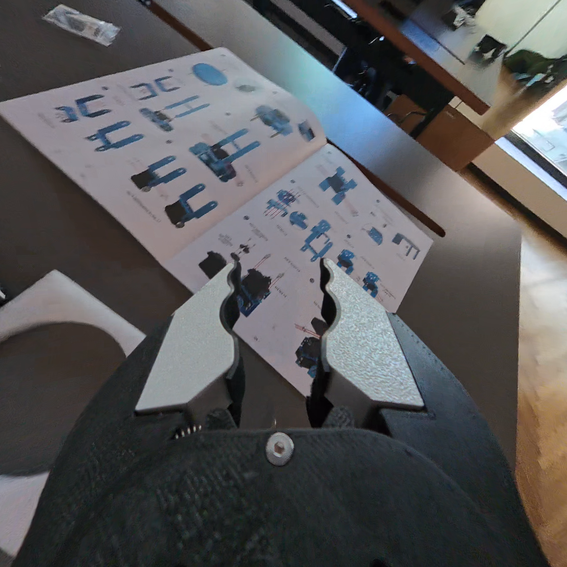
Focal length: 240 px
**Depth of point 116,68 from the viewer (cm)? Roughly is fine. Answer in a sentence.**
The distance between the lens and point 116,68 is 27 cm.

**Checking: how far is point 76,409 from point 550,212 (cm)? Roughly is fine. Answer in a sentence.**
Measured in 3D, the distance from point 76,409 to point 550,212 is 402 cm.

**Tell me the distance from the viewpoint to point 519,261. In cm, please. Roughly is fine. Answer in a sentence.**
Point 519,261 appears at a camera distance of 40 cm.

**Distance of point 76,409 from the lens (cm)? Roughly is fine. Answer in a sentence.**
The depth of point 76,409 is 16 cm.

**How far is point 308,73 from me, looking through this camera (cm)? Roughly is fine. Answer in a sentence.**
Point 308,73 is at a depth of 39 cm.

